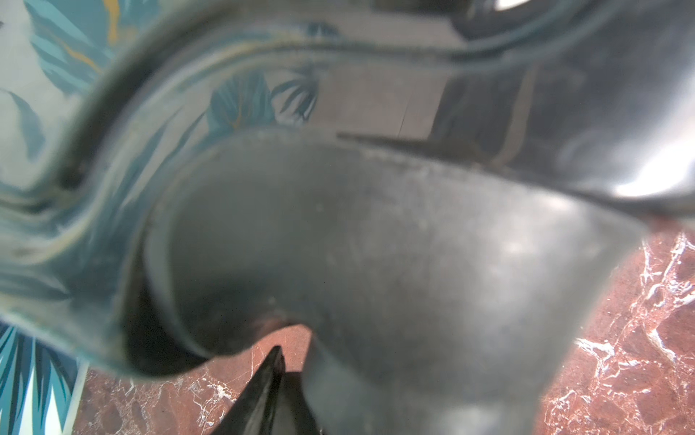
Question: How far is pixel [92, 397] from me, looking through this camera?
1) 335 mm
2) 554 mm
Answer: 1) 335 mm

Question: Between pixel [570, 395] and pixel [404, 385], what's the distance?
1) 458 mm
2) 309 mm
Answer: 2) 309 mm

Question: Report the depth value at pixel [131, 385].
1) 617 mm
2) 323 mm
Answer: 2) 323 mm

Question: I need to know: is pixel [160, 393] over 100 mm from the camera?
1) No
2) Yes
Answer: 2) Yes

Question: Is pixel [93, 370] in excess of 200 mm from the lens?
1) Yes
2) No
Answer: 1) Yes

